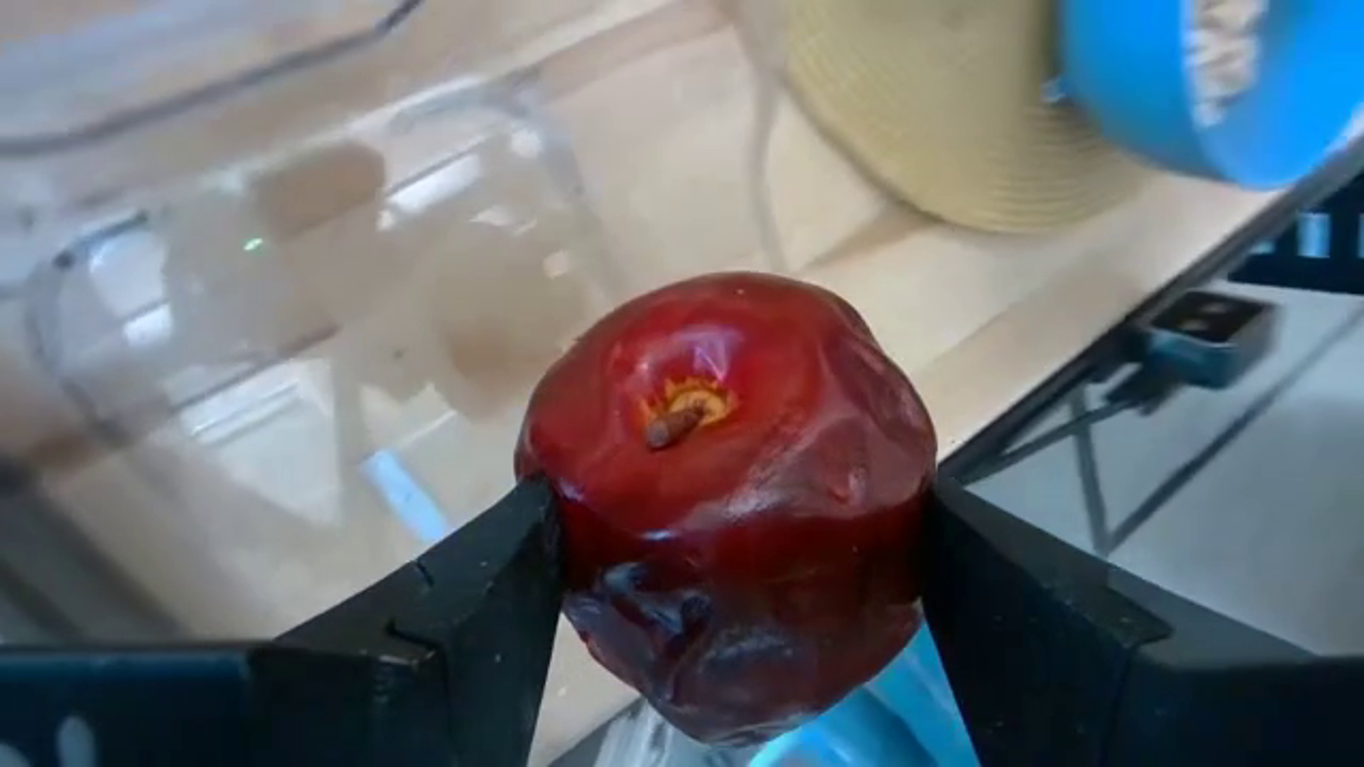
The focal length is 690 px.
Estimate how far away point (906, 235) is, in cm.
28.7
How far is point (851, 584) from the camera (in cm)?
9.3
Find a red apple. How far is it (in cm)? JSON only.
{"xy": [725, 495], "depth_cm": 8.9}
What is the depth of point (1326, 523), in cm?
286.8
